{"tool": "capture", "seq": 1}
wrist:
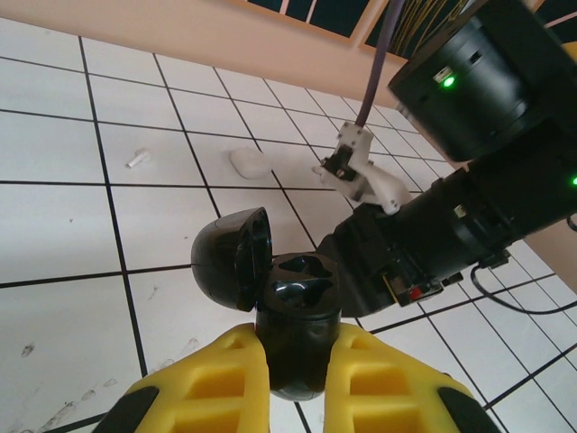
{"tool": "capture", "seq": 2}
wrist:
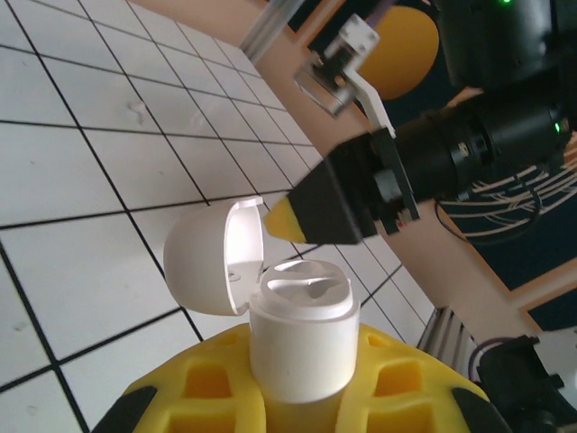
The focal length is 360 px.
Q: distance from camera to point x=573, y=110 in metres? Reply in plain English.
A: The distance from the camera to point x=573, y=110 is 0.213m.
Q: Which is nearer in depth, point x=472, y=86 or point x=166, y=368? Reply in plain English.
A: Comparing how far point x=472, y=86 and point x=166, y=368 are from the camera, the nearer is point x=166, y=368.
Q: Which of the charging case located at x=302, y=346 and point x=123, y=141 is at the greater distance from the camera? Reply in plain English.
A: Comparing how far the charging case located at x=302, y=346 and point x=123, y=141 are from the camera, the farther is point x=123, y=141.
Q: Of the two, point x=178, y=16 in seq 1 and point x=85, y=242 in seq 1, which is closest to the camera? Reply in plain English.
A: Of point x=178, y=16 in seq 1 and point x=85, y=242 in seq 1, the camera is closer to point x=85, y=242 in seq 1.
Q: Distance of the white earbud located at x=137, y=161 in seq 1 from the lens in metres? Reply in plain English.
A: The picture puts the white earbud located at x=137, y=161 in seq 1 at a depth of 0.364m.
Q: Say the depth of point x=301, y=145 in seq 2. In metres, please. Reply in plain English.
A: Point x=301, y=145 in seq 2 appears at a camera distance of 0.708m.
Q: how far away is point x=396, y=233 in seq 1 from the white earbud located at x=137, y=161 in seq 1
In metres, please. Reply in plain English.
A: The Euclidean distance from the white earbud located at x=137, y=161 in seq 1 to point x=396, y=233 in seq 1 measures 0.269m.
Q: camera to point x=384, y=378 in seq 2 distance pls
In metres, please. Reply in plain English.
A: The depth at point x=384, y=378 in seq 2 is 0.069m.
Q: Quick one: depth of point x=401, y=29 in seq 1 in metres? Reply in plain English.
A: Point x=401, y=29 in seq 1 appears at a camera distance of 0.737m.
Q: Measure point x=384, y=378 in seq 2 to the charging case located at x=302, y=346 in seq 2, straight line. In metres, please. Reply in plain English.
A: The actual distance between point x=384, y=378 in seq 2 and the charging case located at x=302, y=346 in seq 2 is close to 0.022m.
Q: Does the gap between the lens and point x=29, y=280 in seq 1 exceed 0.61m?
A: no
